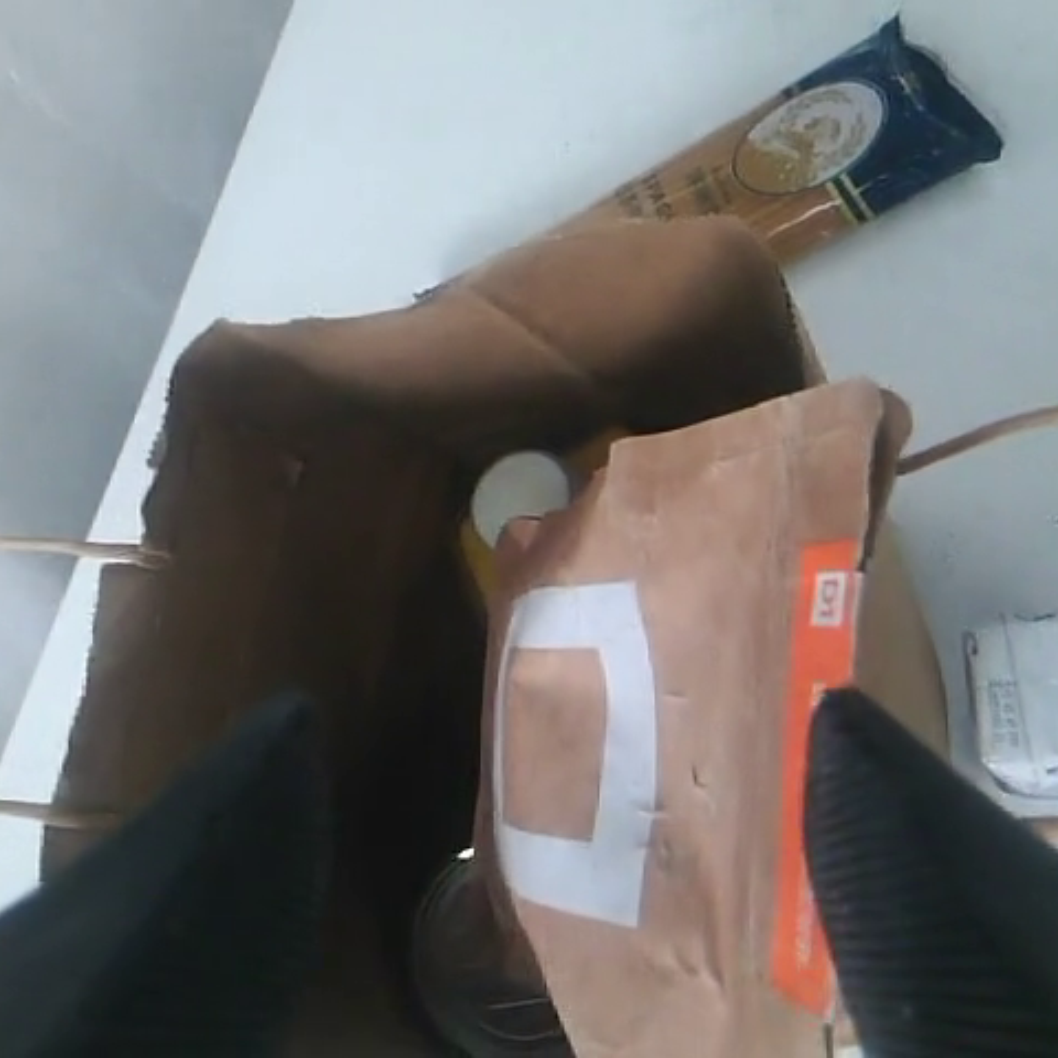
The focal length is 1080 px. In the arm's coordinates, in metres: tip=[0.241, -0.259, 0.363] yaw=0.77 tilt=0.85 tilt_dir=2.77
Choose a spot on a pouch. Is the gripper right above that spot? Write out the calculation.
Pouch: at (697, 818)
Going straight down, the gripper lands at: (755, 828)
Gap right in the image: about -0.015 m
Gap up in the image: about 0.003 m
Image right, in the arm's axes = (cos(yaw), sin(yaw)) = (cos(0.77), sin(0.77)) = (0.718, 0.696)
Image up, in the arm's axes = (-sin(yaw), cos(yaw)) = (-0.696, 0.718)
Move = gap right * image right + gap up * image up = -0.015 * (0.718, 0.696) + 0.003 * (-0.696, 0.718) = (-0.013, -0.008) m
Target = tip + move = (0.241, -0.259) + (-0.013, -0.008) = (0.228, -0.267) m
Length of the move = sqrt((-0.013)^2 + (-0.008)^2) = 0.015 m
Lined up (within 0.02 m)? 0.015 < 0.02, so yes
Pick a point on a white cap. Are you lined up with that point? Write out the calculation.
White cap: at (514, 492)
Going straight down, the gripper lands at: (755, 828)
Gap right in the image: about -0.104 m
Gap up in the image: about 0.119 m
Image right, in the arm's axes = (cos(yaw), sin(yaw)) = (cos(0.77), sin(0.77)) = (0.718, 0.696)
Image up, in the arm's axes = (-sin(yaw), cos(yaw)) = (-0.696, 0.718)
Move = gap right * image right + gap up * image up = -0.104 * (0.718, 0.696) + 0.119 * (-0.696, 0.718) = (-0.157, 0.013) m
Target = tip + move = (0.241, -0.259) + (-0.157, 0.013) = (0.084, -0.246) m
Length of the move = sqrt((-0.157)^2 + 0.013^2) = 0.158 m
Lined up (within 0.02 m)? 0.158 >= 0.02, so no
